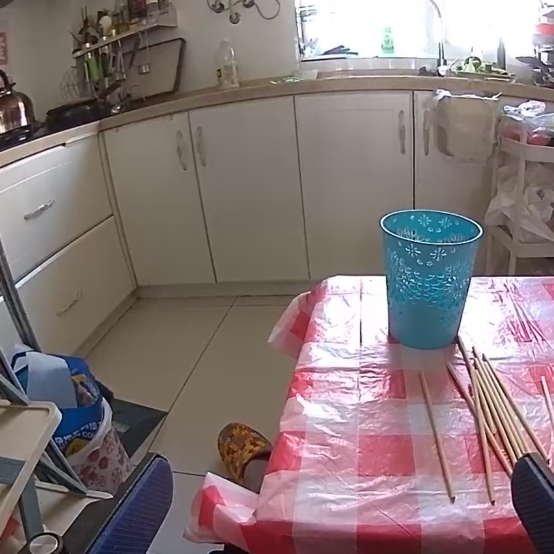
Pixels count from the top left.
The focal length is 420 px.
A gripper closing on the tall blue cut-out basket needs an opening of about 10.5 cm.
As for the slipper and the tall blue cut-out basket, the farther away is the slipper.
